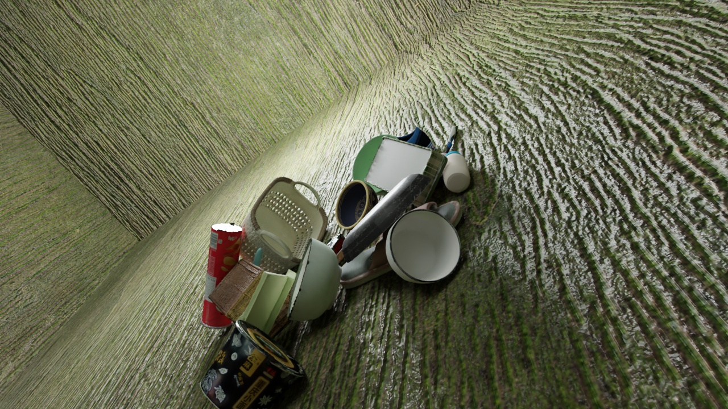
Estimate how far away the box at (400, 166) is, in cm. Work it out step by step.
Opposite edges: (375, 154), (437, 183)
Actual size parallel to the image plane ≈ 14.1 cm
Apparent size = √((437 − 375)² + (183 − 154)²) = 68 px
Focal length ≈ 520 px
Depth = focal length × actual size ÷ apparent size = 520 × 14.1 ÷ 68 = 107.8 cm
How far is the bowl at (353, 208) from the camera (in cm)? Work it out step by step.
Opposite edges: (369, 185), (336, 221)
Actual size parallel to the image plane ≈ 11.0 cm
Apparent size = √((369 − 336)² + (221 − 185)²) = 49 px
Depth = focal length × actual size ÷ apparent size = 520 × 11.0 ÷ 49 = 116.7 cm
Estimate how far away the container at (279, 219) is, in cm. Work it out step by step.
Opposite edges: (311, 186), (261, 268)
Actual size parallel to the image plane ≈ 23.3 cm
Apparent size = √((311 − 261)² + (268 − 186)²) = 96 px
Depth = focal length × actual size ÷ apparent size = 520 × 23.3 ÷ 96 = 126.2 cm
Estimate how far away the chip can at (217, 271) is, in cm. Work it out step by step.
Opposite edges: (227, 223), (216, 328)
Actual size parallel to the image plane ≈ 23.8 cm
Apparent size = √((227 − 216)² + (328 − 223)²) = 106 px
Depth = focal length × actual size ÷ apparent size = 520 × 23.8 ÷ 106 = 116.8 cm
